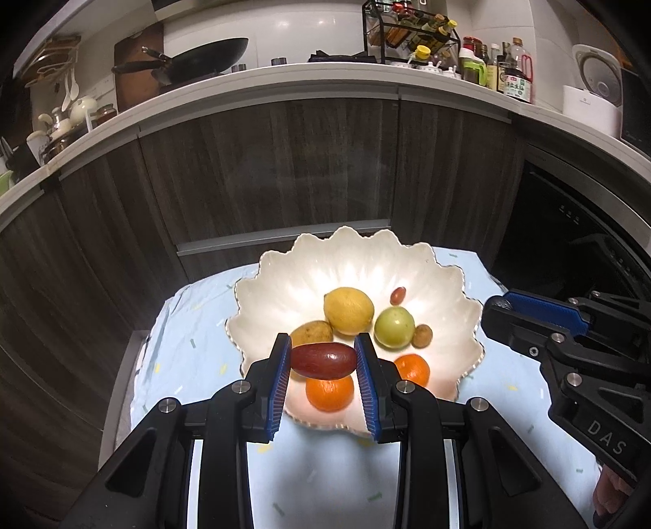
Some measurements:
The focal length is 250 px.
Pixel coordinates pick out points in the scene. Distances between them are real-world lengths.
Q1. Please compute the straight-line distance between the spot at pixel (199, 177) and the spot at pixel (298, 474).
A1. 58 cm

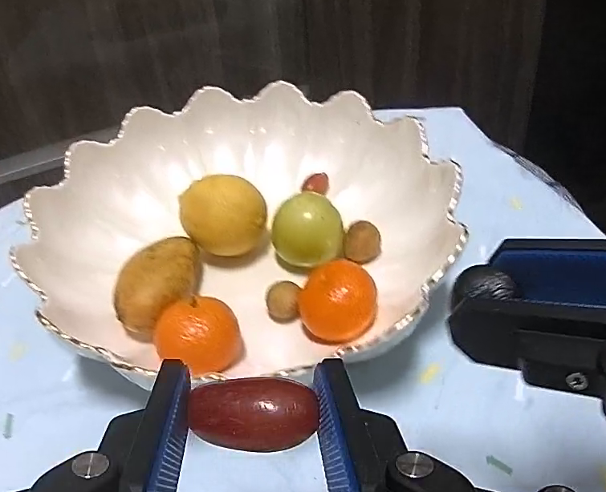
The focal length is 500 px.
Q2. Please compute the straight-line distance between the spot at pixel (512, 69) and the spot at pixel (499, 55).
A2. 4 cm

